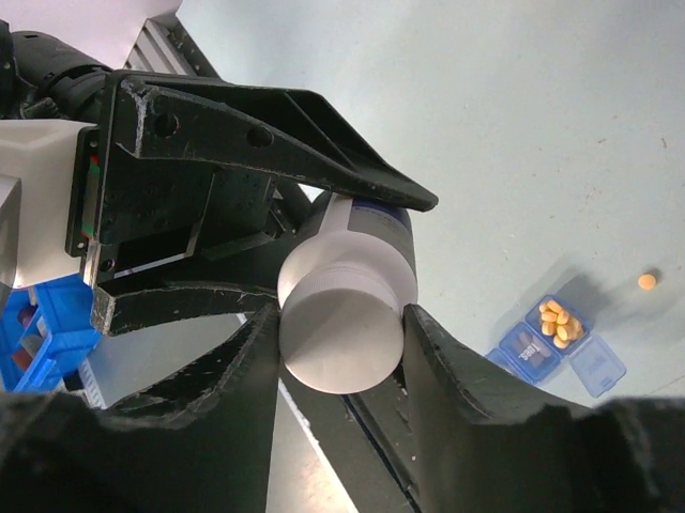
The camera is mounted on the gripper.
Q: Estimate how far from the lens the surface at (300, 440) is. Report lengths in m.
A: 0.486 m
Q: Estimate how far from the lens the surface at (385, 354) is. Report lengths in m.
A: 0.137 m
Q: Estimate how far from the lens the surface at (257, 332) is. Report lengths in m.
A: 0.112 m
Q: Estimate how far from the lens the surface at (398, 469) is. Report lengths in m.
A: 0.417 m
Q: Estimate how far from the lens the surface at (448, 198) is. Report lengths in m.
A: 0.395 m
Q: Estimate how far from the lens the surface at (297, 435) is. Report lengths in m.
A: 0.489 m
